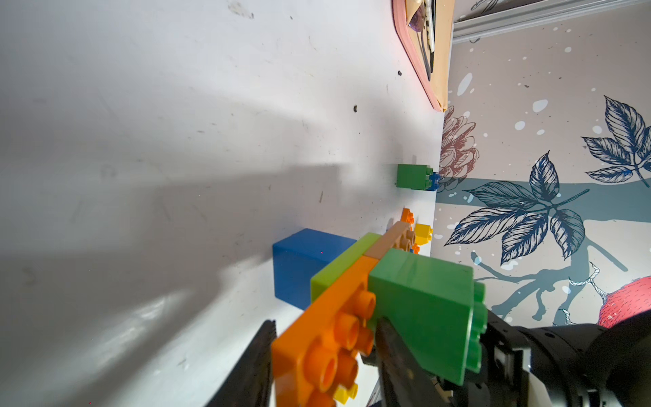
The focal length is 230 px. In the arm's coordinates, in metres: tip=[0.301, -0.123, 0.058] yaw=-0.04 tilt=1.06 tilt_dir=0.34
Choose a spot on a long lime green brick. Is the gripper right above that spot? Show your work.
Long lime green brick: pixel (339, 269)
Spot straight below the gripper: (324, 328)
Offset right in the picture ≈ 0.014 m
Offset up in the picture ≈ 0.020 m
Picture right, in the arm's axes = (cos(yaw), sin(yaw)) = (cos(-0.04), sin(-0.04)) = (0.999, -0.040)
Picture up, in the arm's axes = (-sin(yaw), cos(yaw)) = (0.040, 0.999)
Move = offset right * picture right + offset up * picture up = 0.014 * (0.999, -0.040) + 0.020 * (0.040, 0.999) = (0.015, 0.019) m
Target = tip + move = (0.301, -0.123) + (0.015, 0.019) = (0.316, -0.104) m
Distance to move = sqrt(0.015^2 + 0.019^2) = 0.024 m
Lined up (within 0.02 m)? 0.024 >= 0.02, so no
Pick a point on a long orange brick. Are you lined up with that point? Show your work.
Long orange brick: pixel (317, 355)
Spot straight below the gripper: (324, 328)
Offset right in the picture ≈ -0.026 m
Offset up in the picture ≈ 0.014 m (measured parallel to the ground, though from here the point appears below the landing spot)
Picture right, in the arm's axes = (cos(yaw), sin(yaw)) = (cos(-0.04), sin(-0.04)) = (0.999, -0.040)
Picture up, in the arm's axes = (-sin(yaw), cos(yaw)) = (0.040, 0.999)
Move = offset right * picture right + offset up * picture up = -0.026 * (0.999, -0.040) + 0.014 * (0.040, 0.999) = (-0.025, 0.015) m
Target = tip + move = (0.301, -0.123) + (-0.025, 0.015) = (0.276, -0.108) m
Distance to move = sqrt((-0.025)^2 + 0.015^2) = 0.029 m
Lined up (within 0.02 m)? 0.029 >= 0.02, so no
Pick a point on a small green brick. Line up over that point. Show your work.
Small green brick: pixel (426, 309)
Spot straight below the gripper: (324, 328)
Offset right in the picture ≈ 0.014 m
Offset up in the picture ≈ 0.013 m
Picture right, in the arm's axes = (cos(yaw), sin(yaw)) = (cos(-0.04), sin(-0.04)) = (0.999, -0.040)
Picture up, in the arm's axes = (-sin(yaw), cos(yaw)) = (0.040, 0.999)
Move = offset right * picture right + offset up * picture up = 0.014 * (0.999, -0.040) + 0.013 * (0.040, 0.999) = (0.015, 0.012) m
Target = tip + move = (0.301, -0.123) + (0.015, 0.012) = (0.316, -0.111) m
Distance to move = sqrt(0.015^2 + 0.012^2) = 0.019 m
Lined up before the move (within 0.02 m)? 0.019 < 0.02, so yes
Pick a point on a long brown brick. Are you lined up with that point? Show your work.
Long brown brick: pixel (385, 243)
Spot straight below the gripper: (324, 328)
Offset right in the picture ≈ 0.050 m
Offset up in the picture ≈ 0.022 m
Picture right, in the arm's axes = (cos(yaw), sin(yaw)) = (cos(-0.04), sin(-0.04)) = (0.999, -0.040)
Picture up, in the arm's axes = (-sin(yaw), cos(yaw)) = (0.040, 0.999)
Move = offset right * picture right + offset up * picture up = 0.050 * (0.999, -0.040) + 0.022 * (0.040, 0.999) = (0.051, 0.020) m
Target = tip + move = (0.301, -0.123) + (0.051, 0.020) = (0.352, -0.103) m
Distance to move = sqrt(0.051^2 + 0.020^2) = 0.055 m
Lined up (within 0.02 m)? 0.055 >= 0.02, so no
